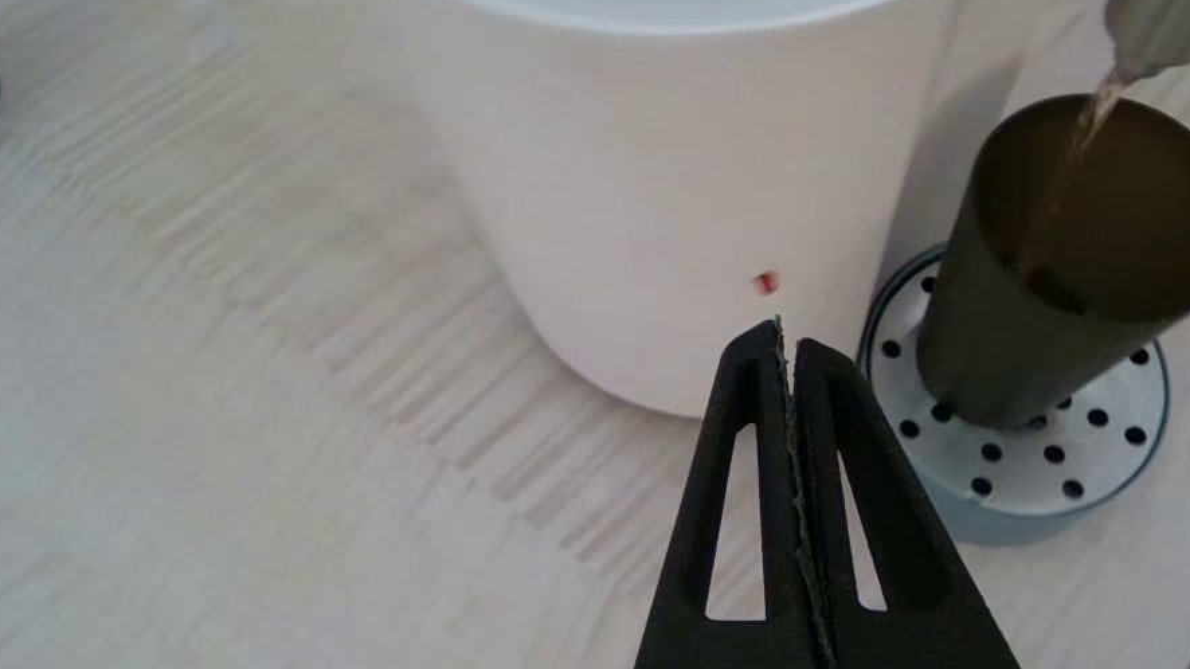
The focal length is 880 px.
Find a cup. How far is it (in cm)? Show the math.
Position in the image: (1037, 324)
Opposite edges: (983, 145), (1128, 353)
Size in the image = √((1128 - 983)² + (353 - 145)²) = 254 px
Real size ≈ 7.2 cm
Distance = focal length · real size / size in the image = 880 · 7.2 / 254 = 24.9 cm
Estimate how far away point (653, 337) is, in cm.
31.1
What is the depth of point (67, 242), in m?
0.453
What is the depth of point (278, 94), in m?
0.484
